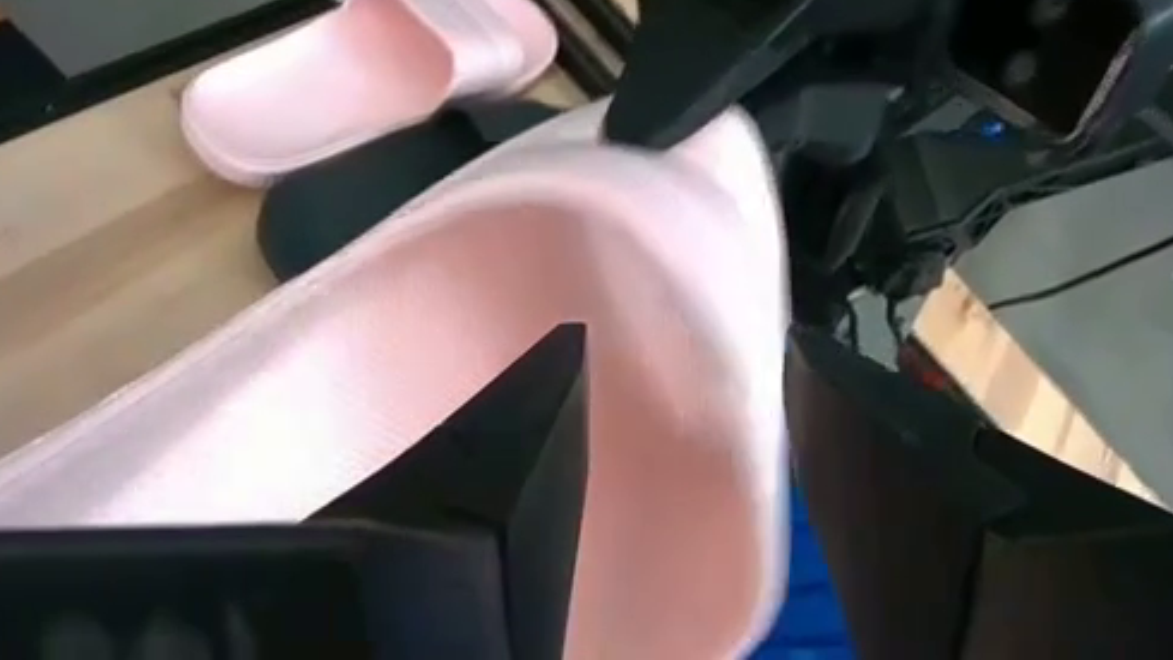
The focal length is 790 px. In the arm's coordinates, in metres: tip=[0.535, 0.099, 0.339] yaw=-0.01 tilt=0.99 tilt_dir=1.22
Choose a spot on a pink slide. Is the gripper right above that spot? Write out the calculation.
Pink slide: at (435, 37)
Going straight down, the gripper lands at: (672, 378)
Gap right in the picture ≈ -0.005 m
Gap up in the picture ≈ 0.307 m
Picture right, in the arm's axes = (cos(yaw), sin(yaw)) = (cos(-0.01), sin(-0.01)) = (1.000, -0.010)
Picture up, in the arm's axes = (-sin(yaw), cos(yaw)) = (0.010, 1.000)
Move = gap right × picture right + gap up × picture up = -0.005 × (1.000, -0.010) + 0.307 × (0.010, 1.000) = (-0.002, 0.307) m
Goal = tip + move = (0.535, 0.099) + (-0.002, 0.307) = (0.533, 0.406) m
Length of the move = √((-0.002)² + 0.307²) = 0.307 m
Lined up (within 0.02 m)? 0.307 ≥ 0.02, so no
